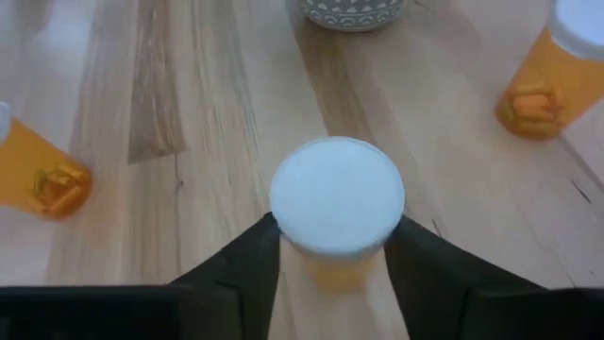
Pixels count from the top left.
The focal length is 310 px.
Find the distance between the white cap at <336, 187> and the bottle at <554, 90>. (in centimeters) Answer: 13.6
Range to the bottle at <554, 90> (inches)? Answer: 6.0
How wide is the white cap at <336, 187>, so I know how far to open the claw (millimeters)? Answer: 43
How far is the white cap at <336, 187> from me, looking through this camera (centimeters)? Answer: 9.9
